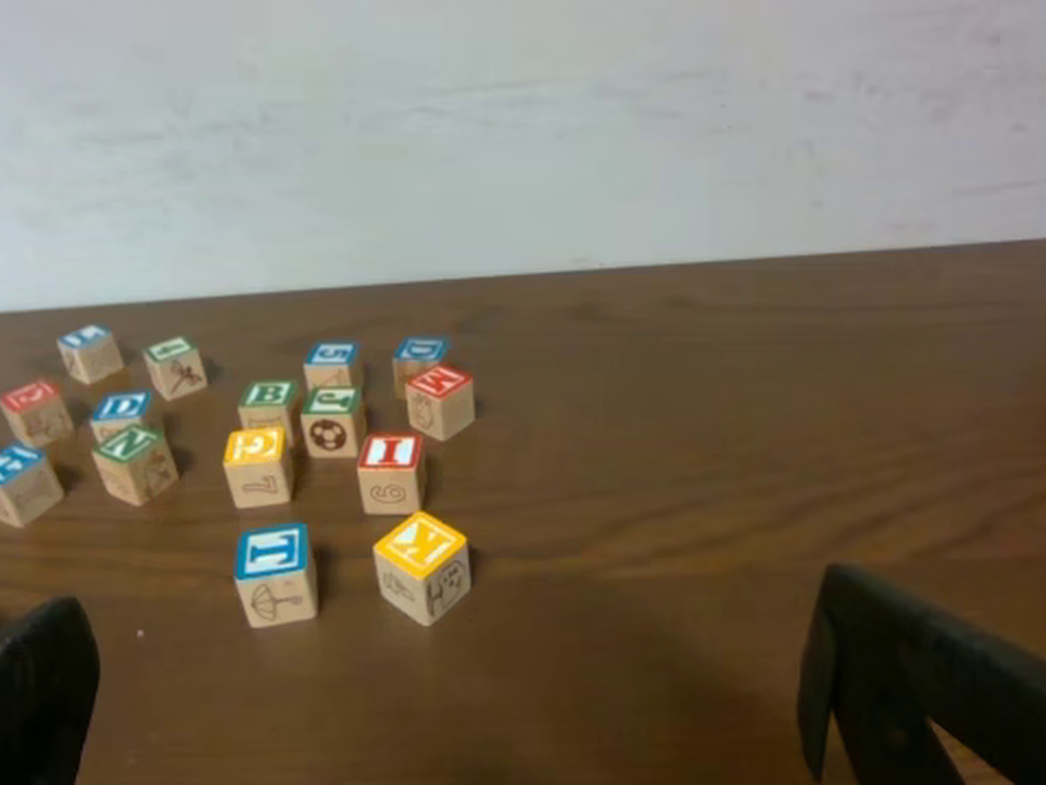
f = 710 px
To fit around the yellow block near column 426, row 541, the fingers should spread 28 millimeters.
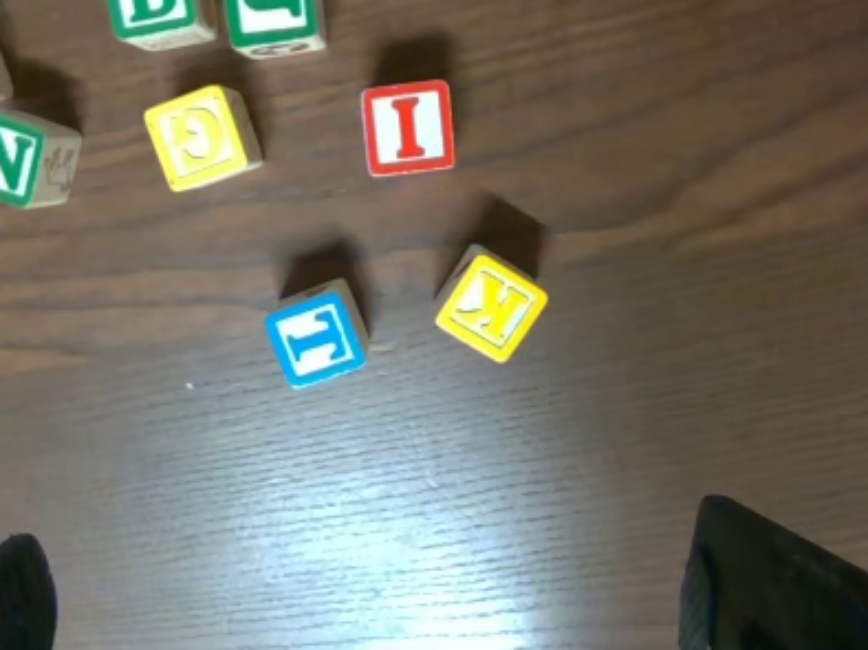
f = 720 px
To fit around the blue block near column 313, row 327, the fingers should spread 33 millimeters.
